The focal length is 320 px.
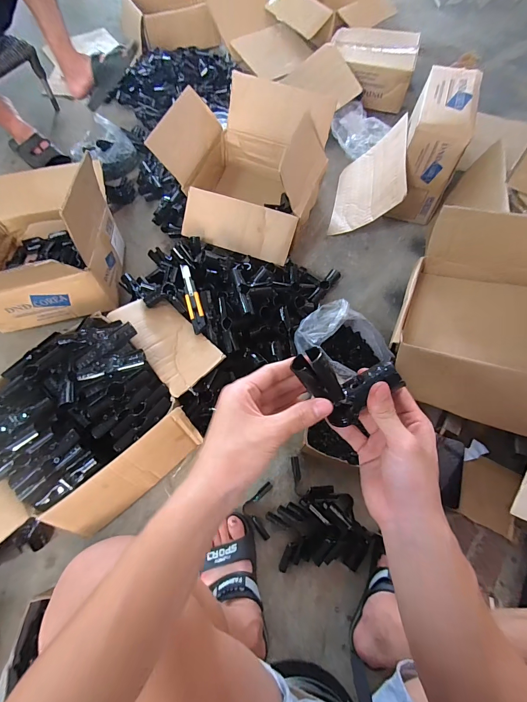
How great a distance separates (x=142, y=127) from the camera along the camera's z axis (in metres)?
1.202

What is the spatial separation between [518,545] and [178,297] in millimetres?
902

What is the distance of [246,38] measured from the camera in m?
1.459

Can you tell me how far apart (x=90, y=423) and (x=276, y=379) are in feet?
1.524

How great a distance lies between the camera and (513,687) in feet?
0.823

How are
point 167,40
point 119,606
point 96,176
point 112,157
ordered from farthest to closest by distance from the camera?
point 167,40
point 112,157
point 96,176
point 119,606

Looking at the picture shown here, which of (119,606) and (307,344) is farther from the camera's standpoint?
(307,344)

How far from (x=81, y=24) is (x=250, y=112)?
1.456 metres

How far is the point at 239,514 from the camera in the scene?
667 millimetres

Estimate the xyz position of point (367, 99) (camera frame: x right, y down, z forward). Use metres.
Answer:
(0.414, -1.000, 1.284)

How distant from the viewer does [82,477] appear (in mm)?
595

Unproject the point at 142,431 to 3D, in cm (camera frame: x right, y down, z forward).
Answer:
(-23.6, 15.9, 63.3)

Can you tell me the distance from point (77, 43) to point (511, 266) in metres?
1.988

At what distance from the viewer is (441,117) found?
31.63 inches

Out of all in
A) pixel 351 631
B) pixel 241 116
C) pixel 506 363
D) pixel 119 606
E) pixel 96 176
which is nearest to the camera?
pixel 119 606

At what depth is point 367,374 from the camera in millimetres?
313

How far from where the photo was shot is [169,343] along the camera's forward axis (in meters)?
0.716

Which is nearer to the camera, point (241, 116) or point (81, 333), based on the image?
point (81, 333)

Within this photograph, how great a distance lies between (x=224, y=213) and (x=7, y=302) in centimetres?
56.5

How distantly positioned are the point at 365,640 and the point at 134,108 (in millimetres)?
1754

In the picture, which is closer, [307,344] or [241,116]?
[307,344]

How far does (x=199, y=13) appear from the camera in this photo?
1424 millimetres

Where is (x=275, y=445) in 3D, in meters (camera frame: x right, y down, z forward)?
(0.010, 0.077, 0.265)
